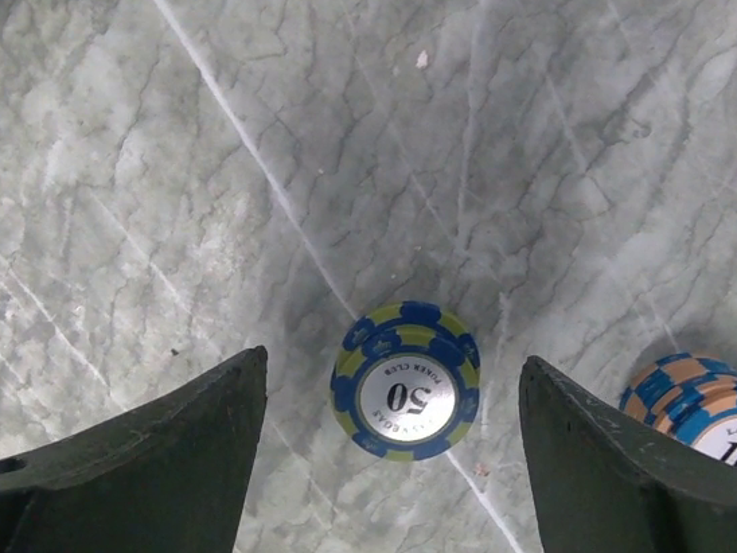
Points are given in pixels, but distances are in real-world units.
point-to-point distance the spot at (487,417)–the spot at (374,11)	11.7 cm.
lens-to-spot at (726,222) distance	15.4 cm.
the spot at (374,11) range from camera	14.3 cm.
